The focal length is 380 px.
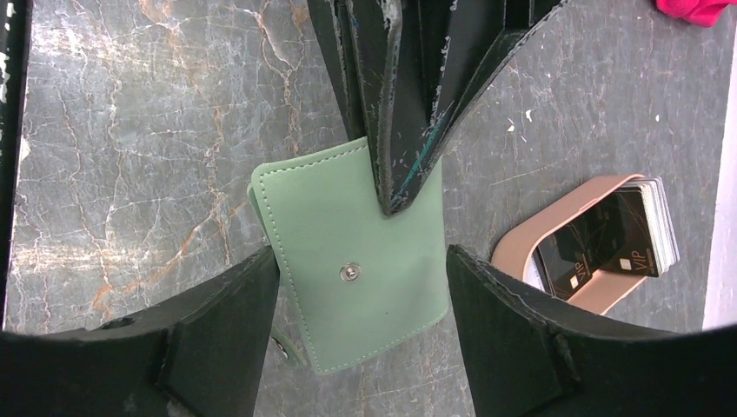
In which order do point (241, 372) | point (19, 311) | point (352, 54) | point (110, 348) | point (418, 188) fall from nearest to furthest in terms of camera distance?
1. point (110, 348)
2. point (241, 372)
3. point (352, 54)
4. point (418, 188)
5. point (19, 311)

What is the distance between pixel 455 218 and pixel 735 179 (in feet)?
1.520

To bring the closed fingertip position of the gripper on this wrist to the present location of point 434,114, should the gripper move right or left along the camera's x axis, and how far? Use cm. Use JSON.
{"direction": "right", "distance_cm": 2.6}

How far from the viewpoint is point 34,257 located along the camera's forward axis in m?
0.194

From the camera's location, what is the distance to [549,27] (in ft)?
1.126

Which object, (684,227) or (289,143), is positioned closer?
(289,143)

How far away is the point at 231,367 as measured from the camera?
0.309ft

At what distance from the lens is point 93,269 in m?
0.205

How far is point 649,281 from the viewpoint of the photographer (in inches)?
16.98

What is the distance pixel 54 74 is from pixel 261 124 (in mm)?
107

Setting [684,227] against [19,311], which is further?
[684,227]

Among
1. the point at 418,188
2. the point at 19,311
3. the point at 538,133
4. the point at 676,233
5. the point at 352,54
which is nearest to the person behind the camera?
the point at 352,54

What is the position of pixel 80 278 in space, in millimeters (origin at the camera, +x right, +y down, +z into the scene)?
(-156, 37, 203)

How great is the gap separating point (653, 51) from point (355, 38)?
45.5 centimetres

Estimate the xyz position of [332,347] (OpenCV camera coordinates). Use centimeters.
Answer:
(-1.5, 6.1, 16.6)

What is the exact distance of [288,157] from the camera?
24.8 centimetres

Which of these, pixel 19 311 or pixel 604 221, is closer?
pixel 19 311

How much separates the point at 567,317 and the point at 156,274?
8.57 inches

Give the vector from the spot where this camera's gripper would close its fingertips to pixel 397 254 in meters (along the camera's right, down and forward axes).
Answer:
(0.015, 0.002, 0.011)

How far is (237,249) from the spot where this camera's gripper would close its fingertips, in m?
0.119

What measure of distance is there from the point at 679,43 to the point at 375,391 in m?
0.507

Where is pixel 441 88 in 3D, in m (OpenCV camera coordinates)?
(0.026, -0.041, 0.127)

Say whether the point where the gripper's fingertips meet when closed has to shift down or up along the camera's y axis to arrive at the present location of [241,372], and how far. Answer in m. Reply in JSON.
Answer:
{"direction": "down", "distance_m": 0.028}

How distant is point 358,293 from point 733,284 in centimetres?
60.1

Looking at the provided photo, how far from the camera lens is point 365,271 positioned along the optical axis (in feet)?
0.512

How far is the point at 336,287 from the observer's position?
153 millimetres

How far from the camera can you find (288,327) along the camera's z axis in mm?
254
